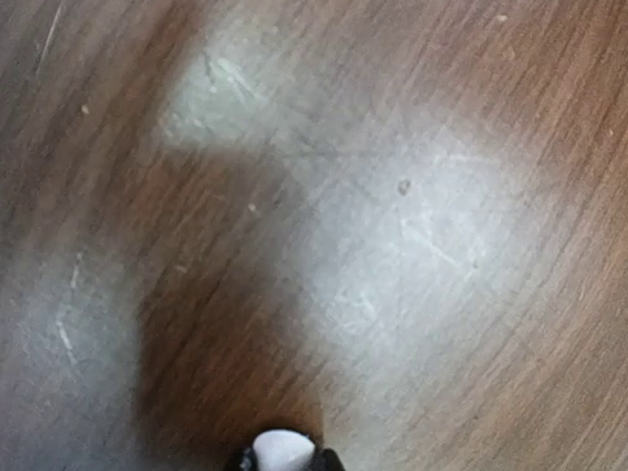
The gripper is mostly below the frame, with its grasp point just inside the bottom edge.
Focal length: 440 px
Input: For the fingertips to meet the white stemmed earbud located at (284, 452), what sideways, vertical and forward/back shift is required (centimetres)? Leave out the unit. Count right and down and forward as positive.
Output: 0.0, -0.5, 0.1
